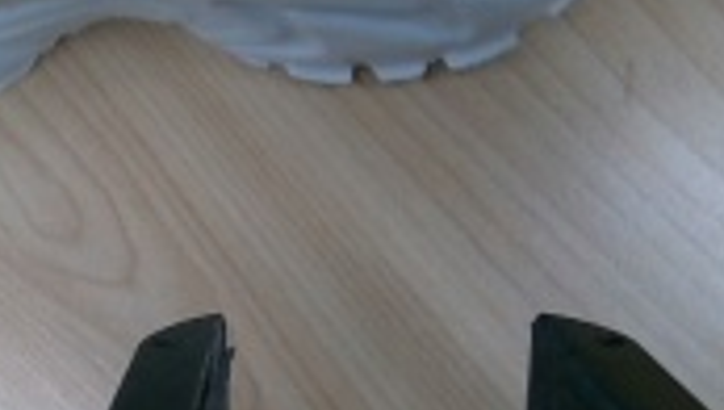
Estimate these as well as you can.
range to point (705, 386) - 19 centimetres
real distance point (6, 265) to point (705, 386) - 14 centimetres
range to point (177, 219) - 18 centimetres
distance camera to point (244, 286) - 18 centimetres
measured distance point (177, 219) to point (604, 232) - 9 centimetres
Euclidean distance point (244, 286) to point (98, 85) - 5 centimetres
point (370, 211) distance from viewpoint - 18 centimetres
